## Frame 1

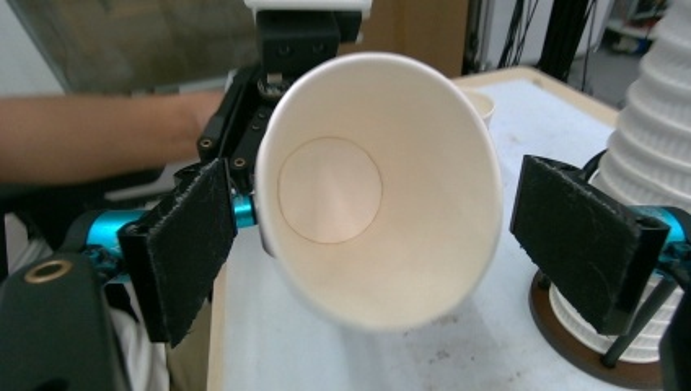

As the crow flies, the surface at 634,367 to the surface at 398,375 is 15 centimetres.
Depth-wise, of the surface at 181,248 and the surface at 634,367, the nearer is the surface at 181,248.
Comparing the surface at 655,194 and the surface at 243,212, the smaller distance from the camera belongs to the surface at 243,212.
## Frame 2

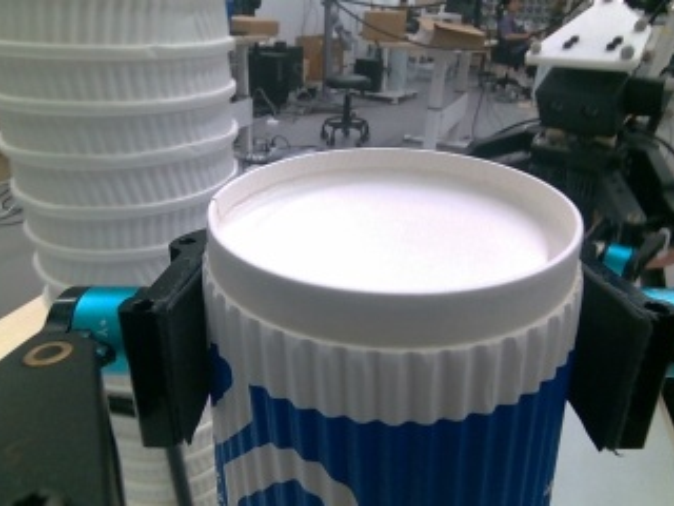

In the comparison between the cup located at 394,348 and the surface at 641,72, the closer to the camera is the cup located at 394,348.
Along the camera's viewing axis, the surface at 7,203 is 215 centimetres out.
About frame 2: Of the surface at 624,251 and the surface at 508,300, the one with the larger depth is the surface at 624,251.
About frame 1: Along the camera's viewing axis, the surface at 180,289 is 7 centimetres out.
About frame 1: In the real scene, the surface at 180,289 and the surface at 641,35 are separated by 308 centimetres, point to point.
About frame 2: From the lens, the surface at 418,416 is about 6 centimetres away.
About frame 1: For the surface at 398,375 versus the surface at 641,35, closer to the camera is the surface at 398,375.
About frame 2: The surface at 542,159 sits 26 centimetres from the camera.
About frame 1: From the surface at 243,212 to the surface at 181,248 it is 5 centimetres.
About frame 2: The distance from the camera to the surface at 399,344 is 6 centimetres.
